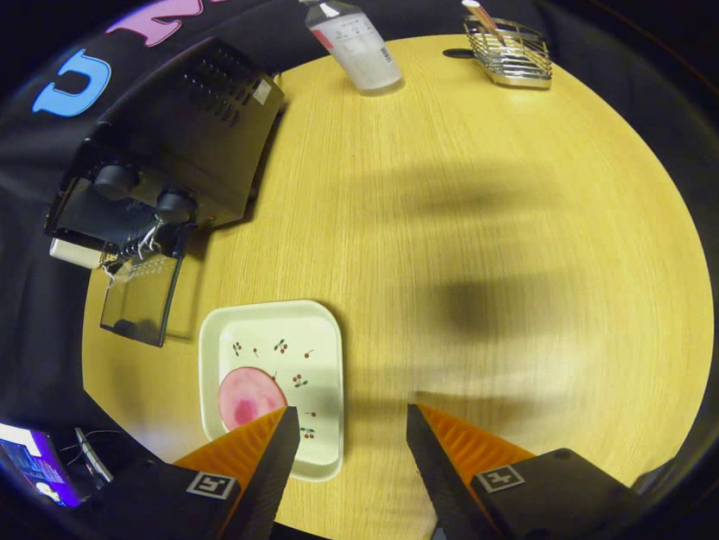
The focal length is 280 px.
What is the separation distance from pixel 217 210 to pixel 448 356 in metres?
0.240

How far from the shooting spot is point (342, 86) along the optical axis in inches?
12.02

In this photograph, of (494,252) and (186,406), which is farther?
(186,406)

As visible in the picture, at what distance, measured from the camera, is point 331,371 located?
0.606 feet

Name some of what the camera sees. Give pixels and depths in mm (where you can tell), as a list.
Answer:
- white tray (304,354): 198 mm
- wire rack (509,54)
- clear plastic bottle (356,40)
- black toaster oven (183,139): 178 mm
- lit screen (32,463)
- round wooden table (476,277): 169 mm

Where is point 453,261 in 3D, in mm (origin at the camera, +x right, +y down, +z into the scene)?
(61, -7, 178)

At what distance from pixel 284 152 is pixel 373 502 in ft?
1.302

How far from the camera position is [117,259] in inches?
13.52

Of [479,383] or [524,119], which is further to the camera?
[524,119]

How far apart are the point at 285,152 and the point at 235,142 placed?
0.224 ft

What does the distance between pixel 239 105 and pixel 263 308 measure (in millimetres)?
246

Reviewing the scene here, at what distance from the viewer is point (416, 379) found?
0.535 feet

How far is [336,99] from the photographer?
0.296 meters

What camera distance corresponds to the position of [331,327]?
0.195 metres

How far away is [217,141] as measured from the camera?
0.215 m

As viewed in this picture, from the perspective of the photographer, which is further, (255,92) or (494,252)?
(255,92)

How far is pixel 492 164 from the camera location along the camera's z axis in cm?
18.8

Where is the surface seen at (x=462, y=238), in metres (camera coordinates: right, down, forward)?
(0.069, -0.025, 0.180)
